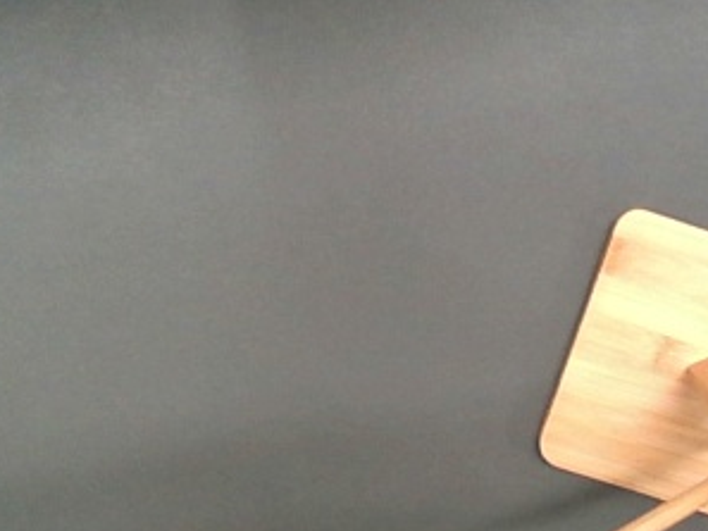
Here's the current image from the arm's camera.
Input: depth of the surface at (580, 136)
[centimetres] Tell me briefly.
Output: 52.4 centimetres from the camera.
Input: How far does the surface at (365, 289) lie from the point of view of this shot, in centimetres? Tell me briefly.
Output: Looks like 55.2 centimetres.
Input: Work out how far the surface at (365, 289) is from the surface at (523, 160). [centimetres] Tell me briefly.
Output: roughly 12.0 centimetres
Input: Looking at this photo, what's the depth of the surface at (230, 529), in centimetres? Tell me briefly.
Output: It's 58.2 centimetres away.
